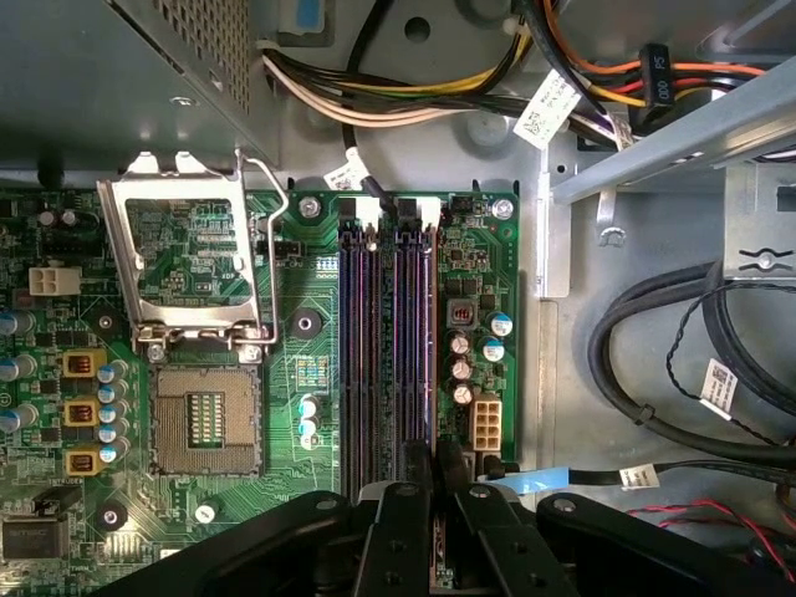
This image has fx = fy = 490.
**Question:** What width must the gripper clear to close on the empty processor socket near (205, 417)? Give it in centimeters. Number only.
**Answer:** 4.0

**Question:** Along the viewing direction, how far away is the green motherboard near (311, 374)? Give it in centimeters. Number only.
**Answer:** 18.6

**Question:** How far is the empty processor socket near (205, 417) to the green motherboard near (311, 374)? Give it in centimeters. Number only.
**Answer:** 4.3

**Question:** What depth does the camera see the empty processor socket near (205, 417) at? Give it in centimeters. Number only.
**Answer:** 18.5

